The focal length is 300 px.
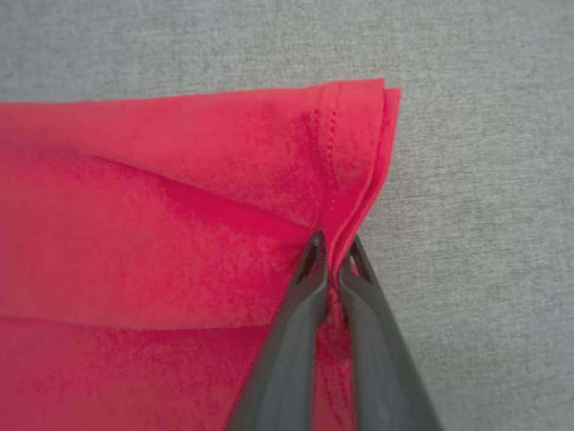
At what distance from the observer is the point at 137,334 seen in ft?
0.362

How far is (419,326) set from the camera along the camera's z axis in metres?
0.104

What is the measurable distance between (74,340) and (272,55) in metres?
0.127

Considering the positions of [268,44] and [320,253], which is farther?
[268,44]

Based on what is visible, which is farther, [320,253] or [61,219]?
[61,219]

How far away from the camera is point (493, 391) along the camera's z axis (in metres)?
0.101

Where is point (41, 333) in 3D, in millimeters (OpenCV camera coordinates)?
(-88, 42, 113)

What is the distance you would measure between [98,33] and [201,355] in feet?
0.425

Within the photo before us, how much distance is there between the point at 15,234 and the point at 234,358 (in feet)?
0.298

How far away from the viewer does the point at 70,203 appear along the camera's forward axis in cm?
11.4

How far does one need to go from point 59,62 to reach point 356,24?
11.7 cm

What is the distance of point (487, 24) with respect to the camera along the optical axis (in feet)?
0.368

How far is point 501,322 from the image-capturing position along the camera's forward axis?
4.00 inches

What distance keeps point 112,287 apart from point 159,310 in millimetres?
18

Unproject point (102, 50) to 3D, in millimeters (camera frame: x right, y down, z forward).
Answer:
(-71, -64, 120)

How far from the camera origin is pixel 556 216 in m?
0.103

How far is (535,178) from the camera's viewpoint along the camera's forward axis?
0.343ft

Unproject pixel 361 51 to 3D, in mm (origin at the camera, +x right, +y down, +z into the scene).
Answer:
(29, -65, 113)

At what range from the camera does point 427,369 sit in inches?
4.05

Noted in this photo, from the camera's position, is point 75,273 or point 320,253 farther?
point 75,273

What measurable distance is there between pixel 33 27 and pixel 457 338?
206mm
